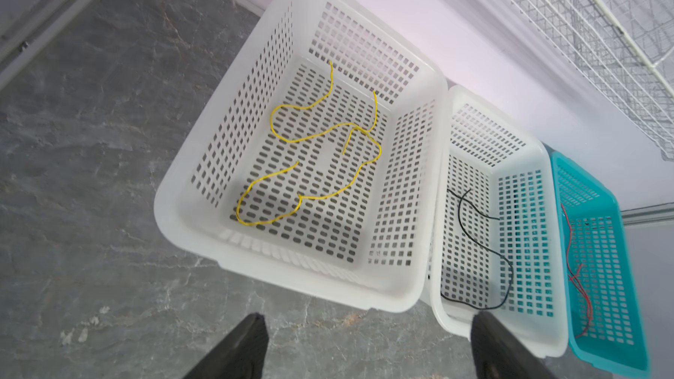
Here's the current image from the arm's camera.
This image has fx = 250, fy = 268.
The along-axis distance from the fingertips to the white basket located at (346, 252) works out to 8.5in.
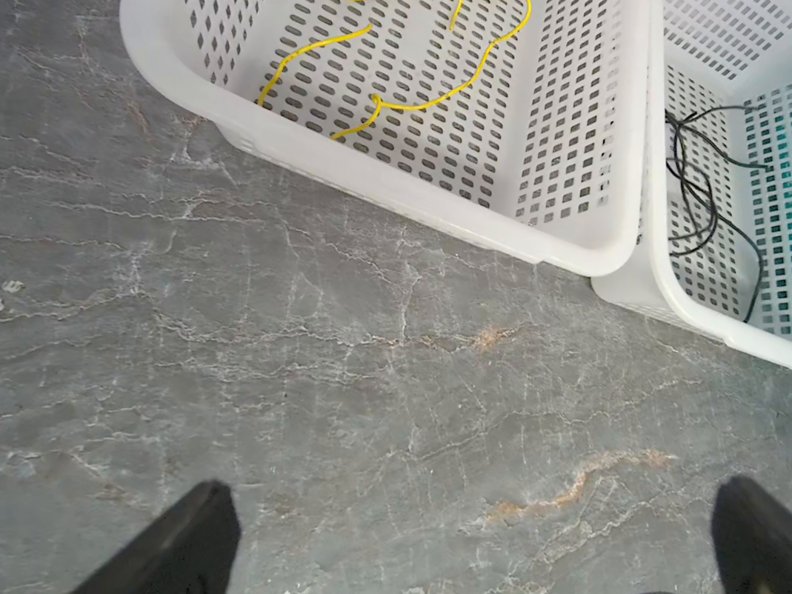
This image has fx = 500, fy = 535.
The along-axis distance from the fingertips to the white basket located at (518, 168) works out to 11.6in.
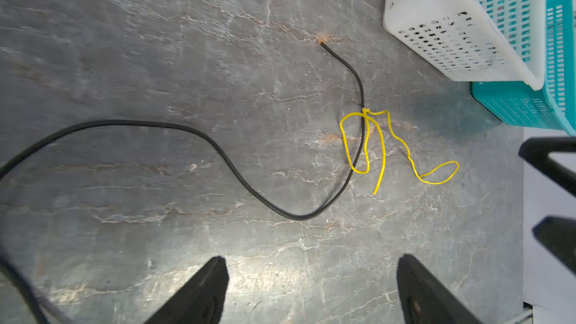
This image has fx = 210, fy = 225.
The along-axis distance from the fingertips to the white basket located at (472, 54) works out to 8.8in.
